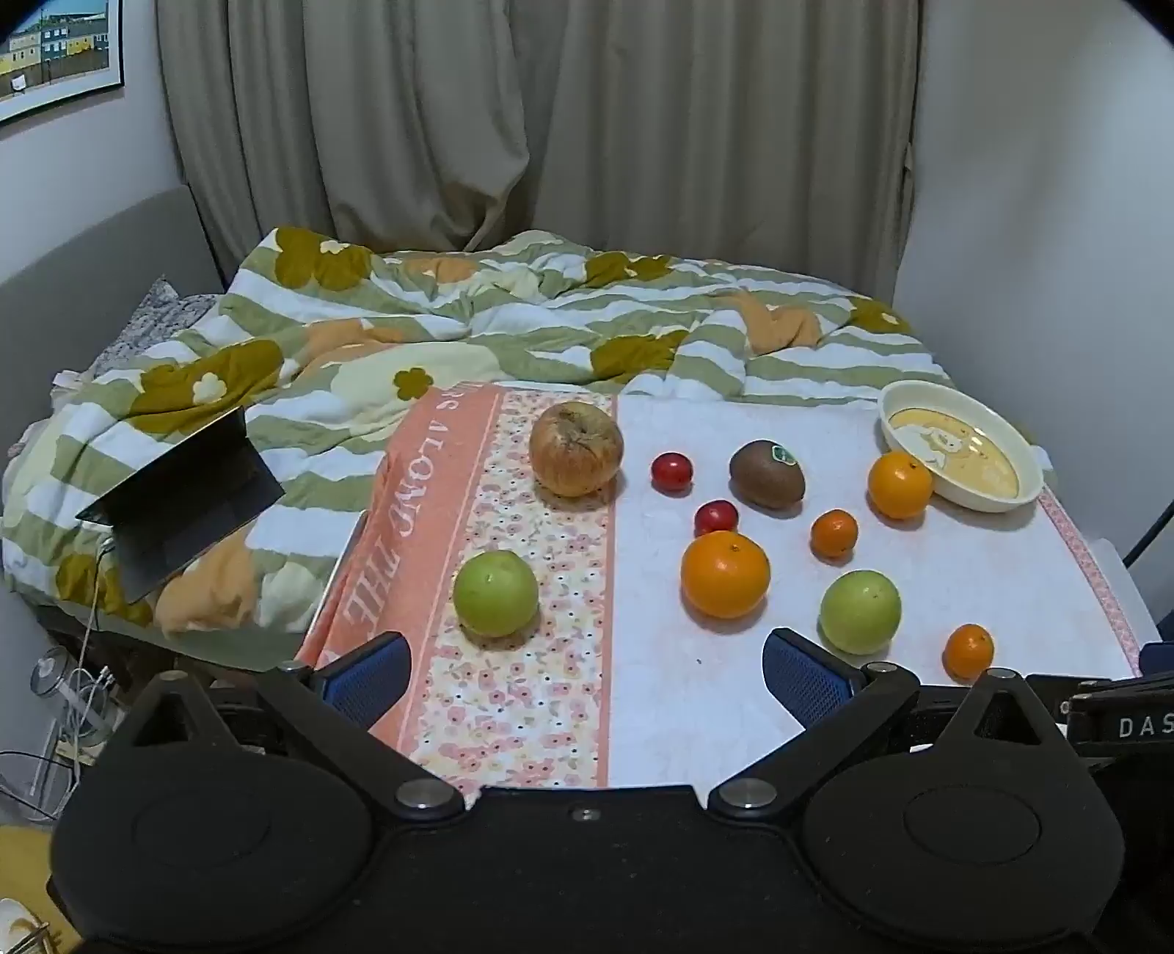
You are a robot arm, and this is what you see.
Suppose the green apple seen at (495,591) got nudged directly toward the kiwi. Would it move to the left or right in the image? right
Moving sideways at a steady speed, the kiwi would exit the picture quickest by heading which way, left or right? right
